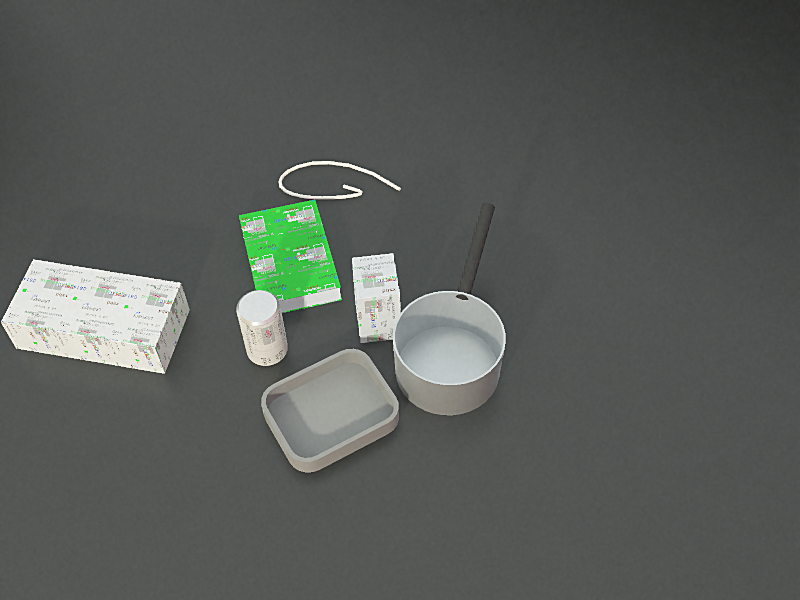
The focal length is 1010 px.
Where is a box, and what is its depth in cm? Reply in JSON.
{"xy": [97, 316], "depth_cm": 157.8}
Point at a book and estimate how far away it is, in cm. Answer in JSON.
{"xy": [291, 255], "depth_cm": 169.6}
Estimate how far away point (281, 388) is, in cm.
156.2
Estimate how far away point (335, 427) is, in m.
1.54
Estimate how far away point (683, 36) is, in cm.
205.7
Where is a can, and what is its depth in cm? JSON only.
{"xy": [262, 327], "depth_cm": 152.1}
